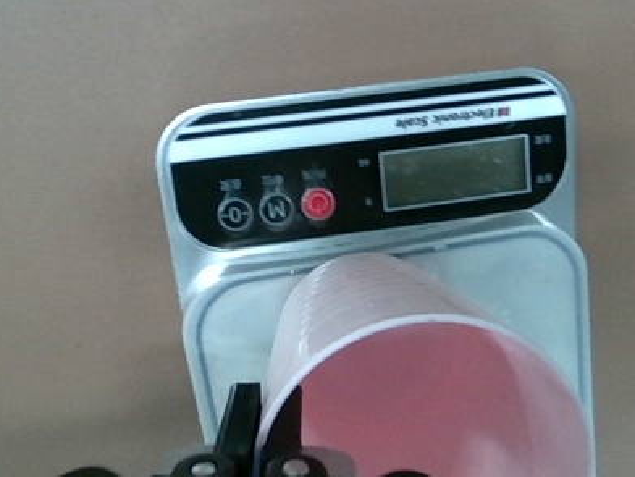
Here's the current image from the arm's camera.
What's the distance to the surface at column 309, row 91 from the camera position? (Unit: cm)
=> 22.7
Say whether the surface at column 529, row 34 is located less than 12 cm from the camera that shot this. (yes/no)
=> no
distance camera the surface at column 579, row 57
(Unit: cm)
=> 23.5
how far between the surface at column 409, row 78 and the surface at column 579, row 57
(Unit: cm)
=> 6.7
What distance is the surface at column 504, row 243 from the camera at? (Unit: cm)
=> 21.5
